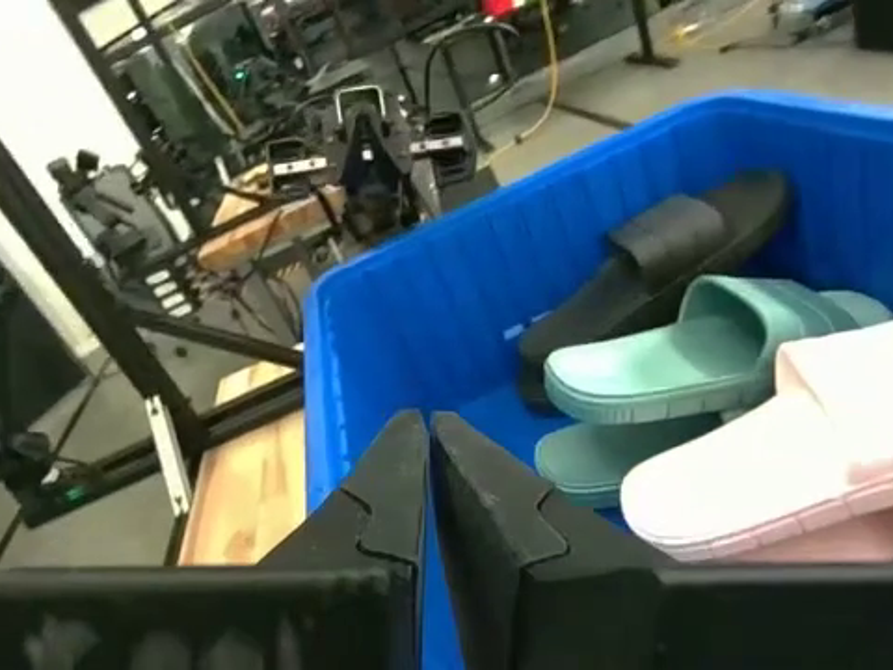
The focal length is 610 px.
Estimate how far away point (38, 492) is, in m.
0.87
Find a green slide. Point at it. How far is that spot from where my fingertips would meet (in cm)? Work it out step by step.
Where the fingertips would meet: pixel (442, 436), depth ≈ 10.9 cm
Green slide: pixel (689, 369), depth ≈ 42.9 cm
Forward = object depth - fingertip depth = 42.9 - 10.9 = 32.0 cm
Right of the fingertips ≈ 20.6 cm
Down from the fingertips ≈ 0.7 cm
Straight-line distance = √(forward² + right² + down²) = √(32.0² + 20.6² + 0.7²) = 38.1 cm
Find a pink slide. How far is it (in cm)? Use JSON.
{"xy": [834, 477], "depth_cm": 32.8}
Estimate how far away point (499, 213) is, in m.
0.58
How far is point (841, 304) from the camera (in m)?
0.44
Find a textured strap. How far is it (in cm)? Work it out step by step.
Location: (672, 235)
Edges: (635, 261), (714, 209)
Size in the image = √((714 - 635)² + (261 - 209)²) = 95 px
Actual size ≈ 8.0 cm
Distance from the camera = focal length · actual size / size in the image = 610 · 8.0 / 95 = 51.4 cm
